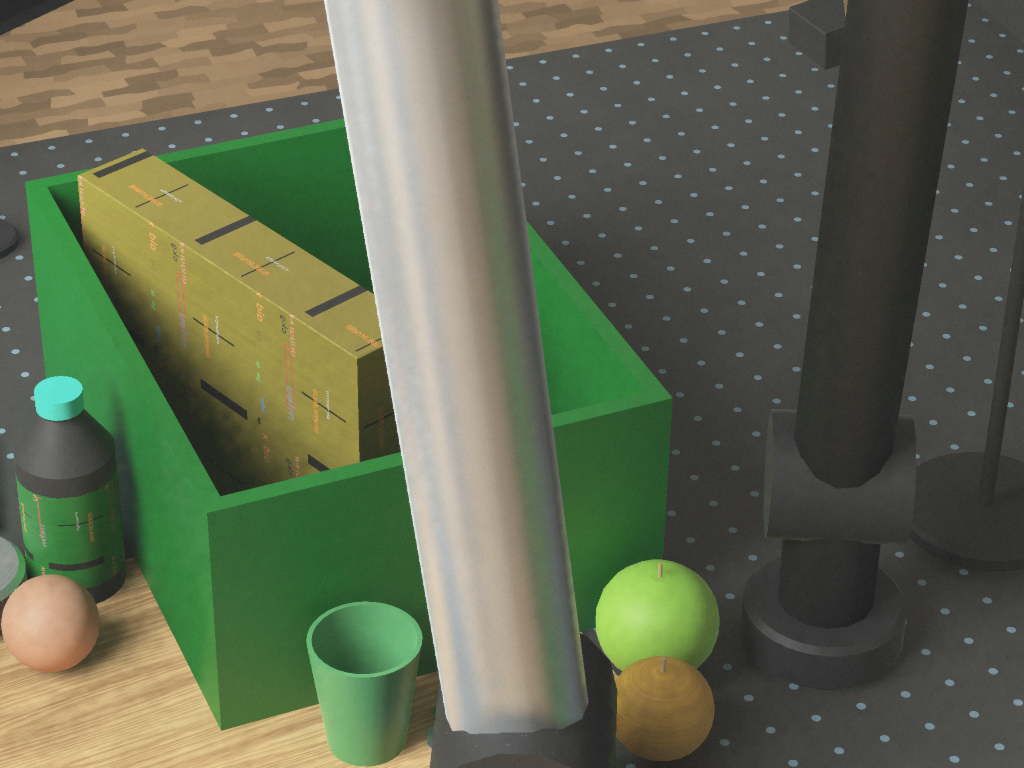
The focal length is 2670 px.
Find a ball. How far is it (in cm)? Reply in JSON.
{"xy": [50, 623], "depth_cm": 164.2}
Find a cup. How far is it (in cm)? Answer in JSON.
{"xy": [365, 679], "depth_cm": 156.1}
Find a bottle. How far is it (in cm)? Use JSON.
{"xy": [70, 492], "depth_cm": 167.8}
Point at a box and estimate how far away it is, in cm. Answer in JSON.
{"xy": [238, 327], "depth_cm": 171.5}
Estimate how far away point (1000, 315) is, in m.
2.030
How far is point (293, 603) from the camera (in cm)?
160.6
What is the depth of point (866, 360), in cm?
151.8
